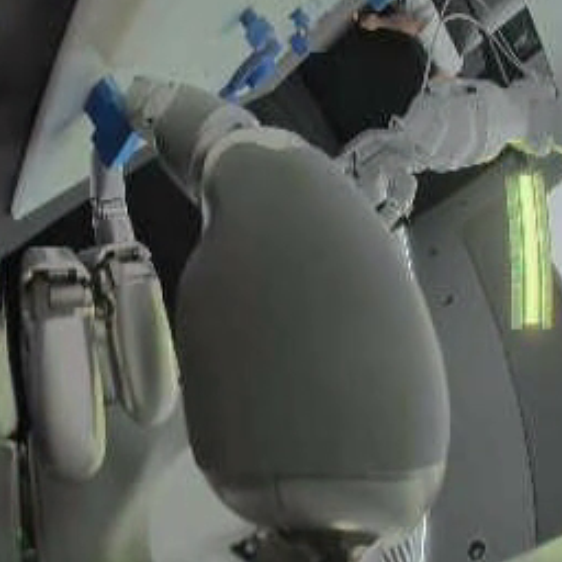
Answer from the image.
Q: Which of the surface at x=23, y=99 and the surface at x=117, y=128 is at the front, depth-wise?
A: surface at x=23, y=99
Q: Which of the surface at x=95, y=38 and the surface at x=47, y=132 is at the front, depth-wise?
A: surface at x=95, y=38
Q: Which of the surface at x=115, y=126 and the surface at x=7, y=31 is at the front, depth-wise?
A: surface at x=7, y=31
Q: How far off is the surface at x=20, y=108 from whoever took this picture? (Unit: inches) Leave out the unit.
A: 2.6
